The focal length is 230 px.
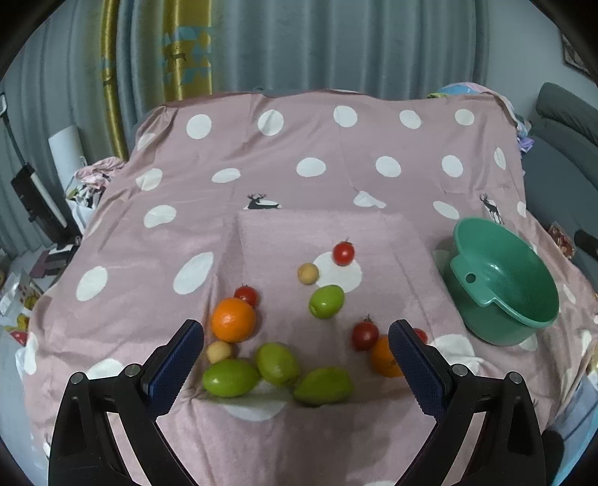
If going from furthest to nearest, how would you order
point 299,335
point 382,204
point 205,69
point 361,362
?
point 205,69, point 382,204, point 299,335, point 361,362

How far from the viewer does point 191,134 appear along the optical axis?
499 mm

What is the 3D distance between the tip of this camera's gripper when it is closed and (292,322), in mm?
125

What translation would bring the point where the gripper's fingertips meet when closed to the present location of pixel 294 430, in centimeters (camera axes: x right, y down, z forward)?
(-0.2, 10.0, 1.0)

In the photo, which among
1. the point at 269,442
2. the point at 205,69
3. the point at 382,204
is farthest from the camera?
the point at 205,69

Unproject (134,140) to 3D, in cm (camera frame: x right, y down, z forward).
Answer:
(-46.2, -32.7, 47.4)

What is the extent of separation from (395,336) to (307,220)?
0.873 ft

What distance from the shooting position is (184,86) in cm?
66.6

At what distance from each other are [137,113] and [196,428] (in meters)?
1.05

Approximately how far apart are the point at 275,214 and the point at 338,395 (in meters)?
0.27

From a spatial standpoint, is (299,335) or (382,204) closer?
(299,335)

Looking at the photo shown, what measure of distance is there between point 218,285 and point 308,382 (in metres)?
0.14

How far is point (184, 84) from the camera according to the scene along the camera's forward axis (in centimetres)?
65.8

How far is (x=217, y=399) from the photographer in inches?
6.26

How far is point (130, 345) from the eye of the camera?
0.660ft

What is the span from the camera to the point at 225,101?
19.09 inches

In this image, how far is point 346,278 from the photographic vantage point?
29.6 cm

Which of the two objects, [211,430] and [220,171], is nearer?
[211,430]

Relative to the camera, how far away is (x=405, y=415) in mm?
145

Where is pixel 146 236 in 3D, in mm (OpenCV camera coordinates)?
(-266, -34, 343)

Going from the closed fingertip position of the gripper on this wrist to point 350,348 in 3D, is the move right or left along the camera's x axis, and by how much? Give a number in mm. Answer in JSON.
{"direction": "right", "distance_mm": 56}

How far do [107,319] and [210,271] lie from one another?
0.17 metres

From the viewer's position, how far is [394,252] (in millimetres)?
310

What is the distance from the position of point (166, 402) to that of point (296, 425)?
12.1 cm

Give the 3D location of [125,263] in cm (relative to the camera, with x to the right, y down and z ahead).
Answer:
(-27.6, 1.2, 29.6)

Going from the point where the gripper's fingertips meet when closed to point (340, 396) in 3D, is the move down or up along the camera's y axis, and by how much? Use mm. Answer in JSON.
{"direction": "down", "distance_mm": 83}

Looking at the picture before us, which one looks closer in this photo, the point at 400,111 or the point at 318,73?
the point at 400,111
